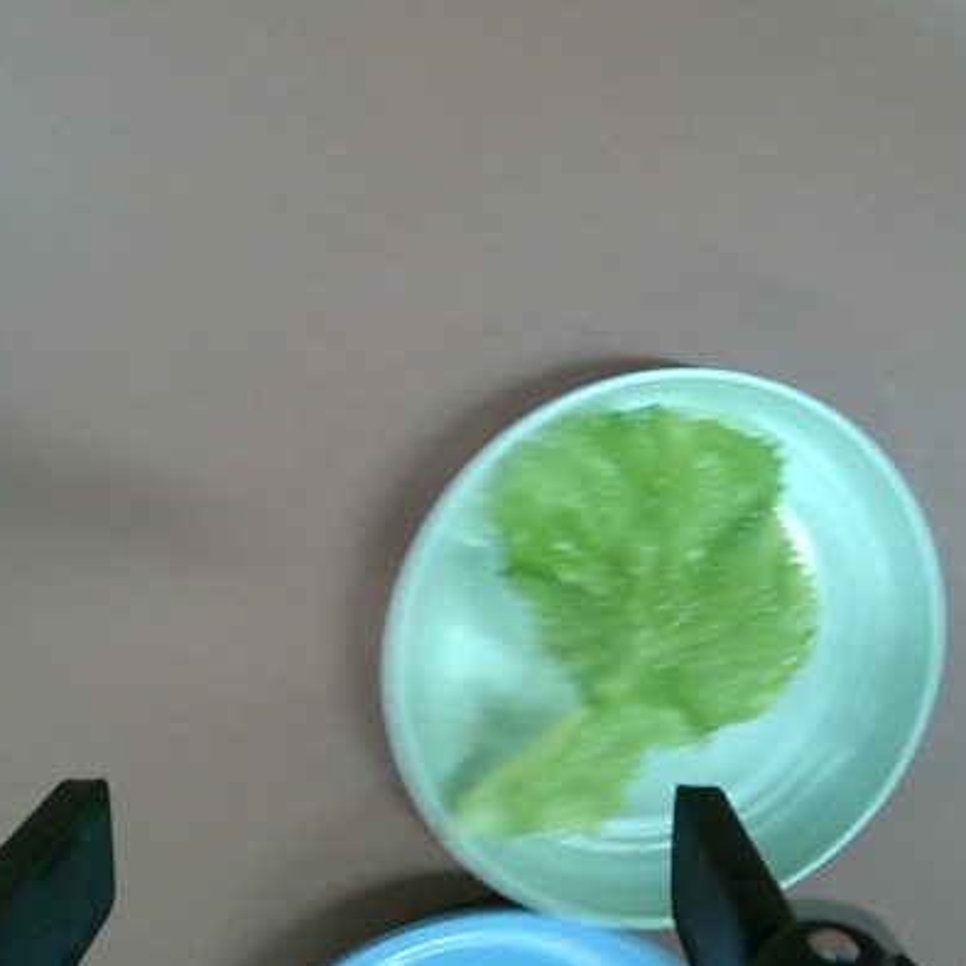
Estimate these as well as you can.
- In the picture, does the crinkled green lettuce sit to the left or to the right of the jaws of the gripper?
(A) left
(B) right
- B
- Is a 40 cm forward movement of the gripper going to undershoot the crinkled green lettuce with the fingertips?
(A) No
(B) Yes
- A
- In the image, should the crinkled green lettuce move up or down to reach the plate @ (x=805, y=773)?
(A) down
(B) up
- A
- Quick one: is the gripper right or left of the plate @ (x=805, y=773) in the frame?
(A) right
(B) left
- B
